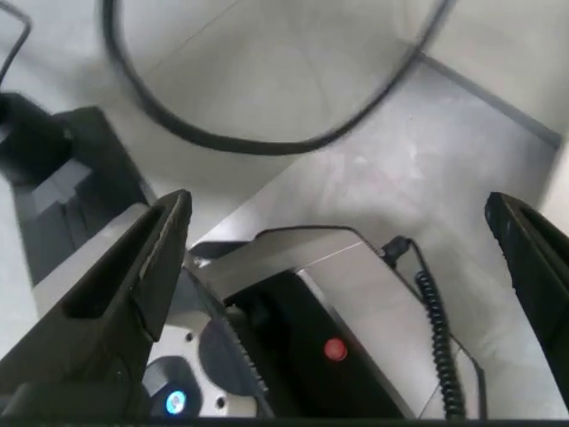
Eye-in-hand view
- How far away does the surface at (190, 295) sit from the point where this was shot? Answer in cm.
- 35.2 cm
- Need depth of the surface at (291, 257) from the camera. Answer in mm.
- 587 mm
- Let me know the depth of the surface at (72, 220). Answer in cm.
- 41.2 cm
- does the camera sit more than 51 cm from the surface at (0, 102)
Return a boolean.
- false
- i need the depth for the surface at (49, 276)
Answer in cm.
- 38.9 cm
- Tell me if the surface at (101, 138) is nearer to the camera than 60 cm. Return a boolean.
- true
